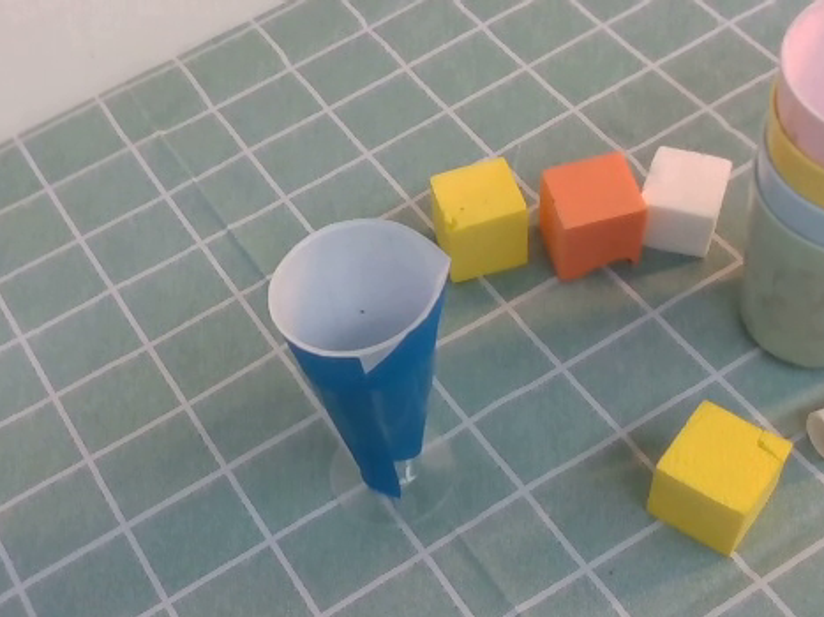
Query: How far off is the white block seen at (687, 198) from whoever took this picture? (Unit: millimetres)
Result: 458 mm
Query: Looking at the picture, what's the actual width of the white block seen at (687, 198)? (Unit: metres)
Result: 0.032 m
